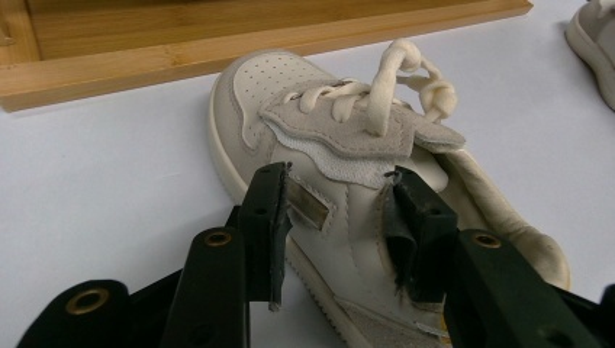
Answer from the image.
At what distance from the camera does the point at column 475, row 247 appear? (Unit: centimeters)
The point at column 475, row 247 sits about 6.8 cm away.
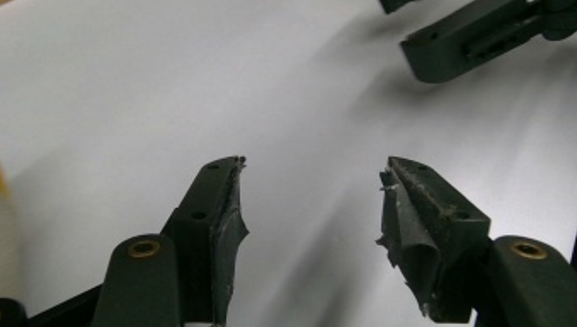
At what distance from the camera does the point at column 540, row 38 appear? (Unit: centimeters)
The point at column 540, row 38 sits about 20.8 cm away.
